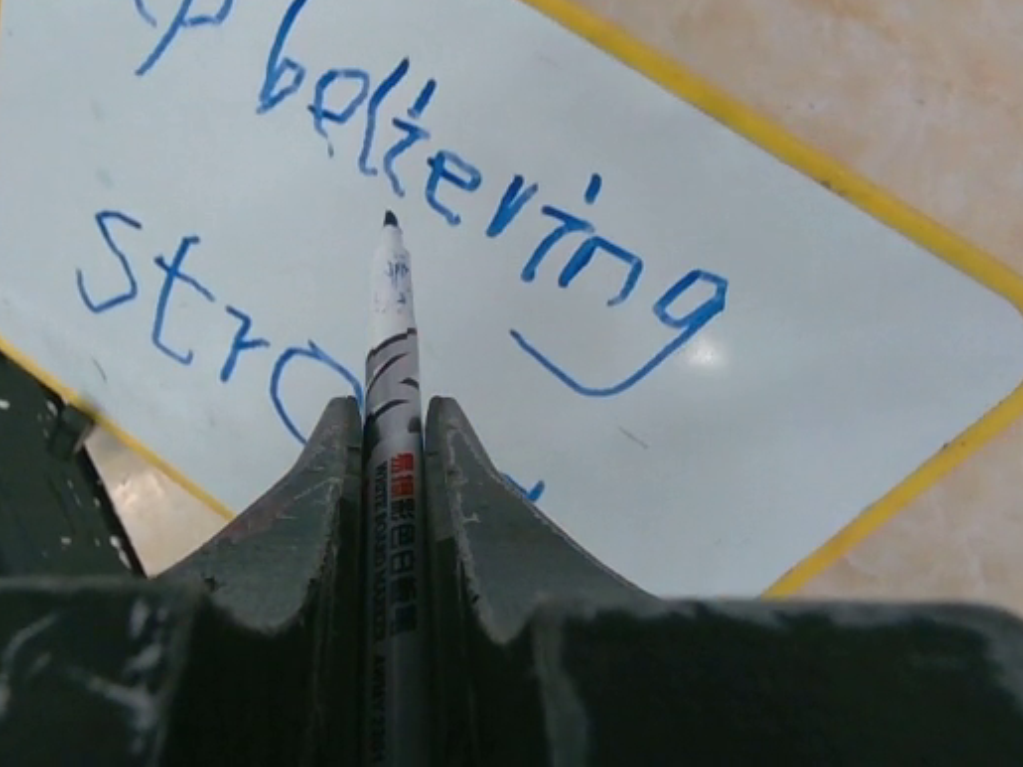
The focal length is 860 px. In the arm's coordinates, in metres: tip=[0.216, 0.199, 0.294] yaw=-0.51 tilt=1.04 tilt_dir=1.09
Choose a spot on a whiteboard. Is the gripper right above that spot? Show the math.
Whiteboard: at (728, 350)
Spot straight below the gripper: (438, 435)
Gap right in the picture ≈ 0.089 m
Gap up in the picture ≈ 0.022 m
Picture right, in the arm's axes = (cos(yaw), sin(yaw)) = (cos(-0.51), sin(-0.51)) = (0.873, -0.488)
Picture up, in the arm's axes = (-sin(yaw), cos(yaw)) = (0.488, 0.873)
Move = gap right × picture right + gap up × picture up = 0.089 × (0.873, -0.488) + 0.022 × (0.488, 0.873) = (0.088, -0.024) m
Target = tip + move = (0.216, 0.199) + (0.088, -0.024) = (0.304, 0.175) m
Length of the move = √(0.088² + (-0.024)²) = 0.091 m
Lined up (within 0.02 m)? 0.091 ≥ 0.02, so no
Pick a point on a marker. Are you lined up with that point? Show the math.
Marker: at (394, 456)
Spot straight below the gripper: (438, 435)
Gap right in the picture ≈ 0.001 m
Gap up in the picture ≈ -0.006 m
Picture right, in the arm's axes = (cos(yaw), sin(yaw)) = (cos(-0.51), sin(-0.51)) = (0.873, -0.488)
Picture up, in the arm's axes = (-sin(yaw), cos(yaw)) = (0.488, 0.873)
Move = gap right × picture right + gap up × picture up = 0.001 × (0.873, -0.488) + (-0.006) × (0.488, 0.873) = (-0.002, -0.006) m
Target = tip + move = (0.216, 0.199) + (-0.002, -0.006) = (0.214, 0.193) m
Length of the move = √((-0.002)² + (-0.006)²) = 0.006 m
Lined up (within 0.02 m)? 0.006 < 0.02, so yes
